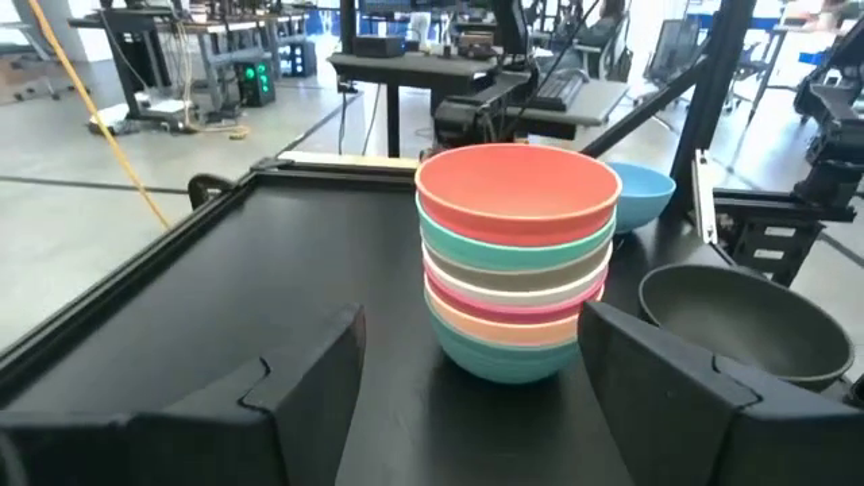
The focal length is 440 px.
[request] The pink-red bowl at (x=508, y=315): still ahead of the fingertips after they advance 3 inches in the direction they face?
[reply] yes
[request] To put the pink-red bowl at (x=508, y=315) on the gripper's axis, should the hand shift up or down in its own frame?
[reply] down
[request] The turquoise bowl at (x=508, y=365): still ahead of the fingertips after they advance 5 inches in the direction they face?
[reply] yes
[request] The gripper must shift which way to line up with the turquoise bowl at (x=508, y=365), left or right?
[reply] right
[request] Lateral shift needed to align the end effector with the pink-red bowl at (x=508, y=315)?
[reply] right: 1.6 inches
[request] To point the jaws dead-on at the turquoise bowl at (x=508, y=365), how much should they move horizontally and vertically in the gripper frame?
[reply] right: 1.8 inches and down: 5.8 inches
